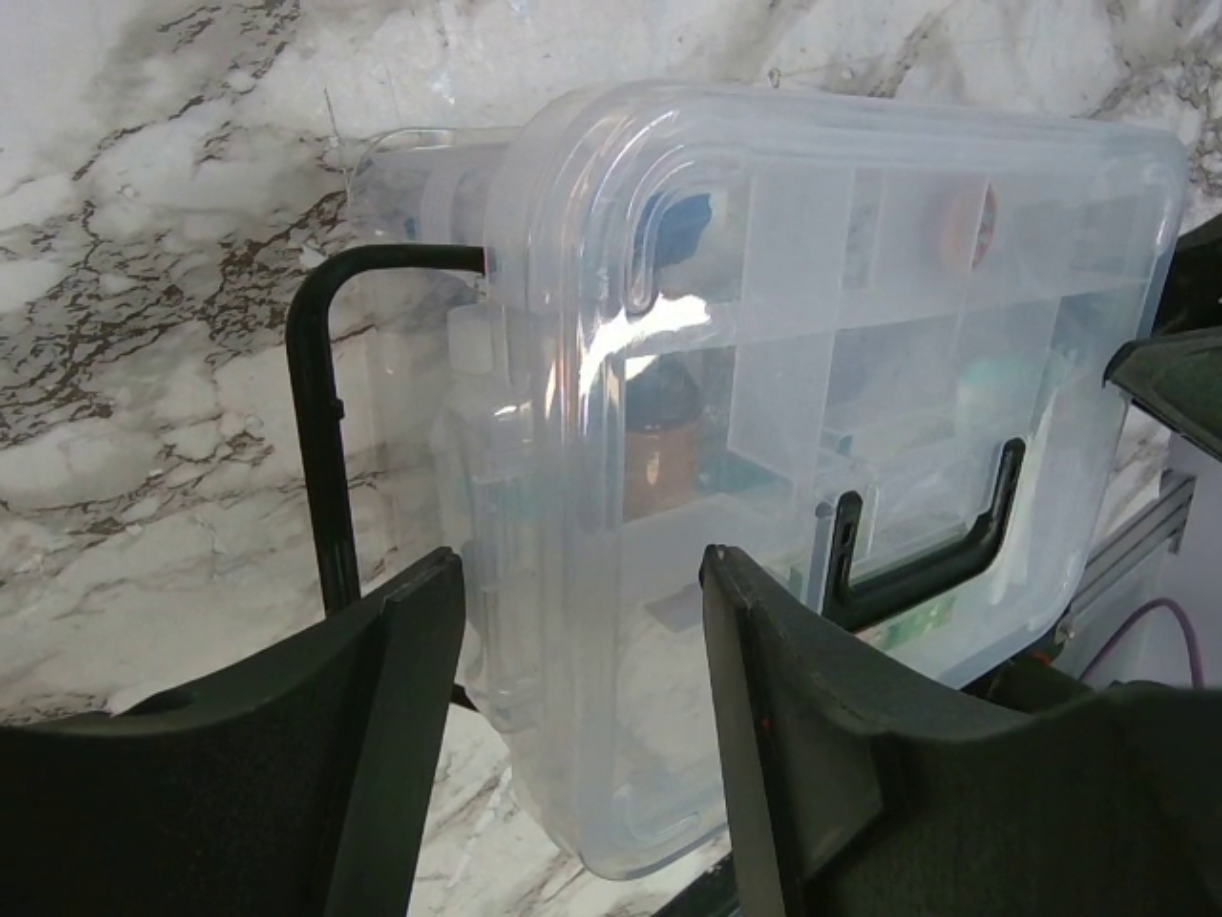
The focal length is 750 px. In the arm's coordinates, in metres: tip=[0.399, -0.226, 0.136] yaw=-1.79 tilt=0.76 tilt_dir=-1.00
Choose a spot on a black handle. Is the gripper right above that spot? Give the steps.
Black handle: at (854, 606)
Where the gripper would land: (581, 561)
Error right in the picture ≈ 0.073 m
Error up in the picture ≈ -0.030 m
Picture right, in the arm's axes = (cos(yaw), sin(yaw)) = (cos(-1.79), sin(-1.79)) = (-0.217, -0.976)
Picture up, in the arm's axes = (-sin(yaw), cos(yaw)) = (0.976, -0.217)
Move = error right × picture right + error up × picture up = 0.073 × (-0.217, -0.976) + (-0.030) × (0.976, -0.217) = (-0.045, -0.065) m
New position = tip + move = (0.399, -0.226) + (-0.045, -0.065) = (0.354, -0.291) m
Length of the move = √((-0.045)² + (-0.065)²) = 0.079 m
Lined up (within 0.02 m)? 0.079 ≥ 0.02, so no
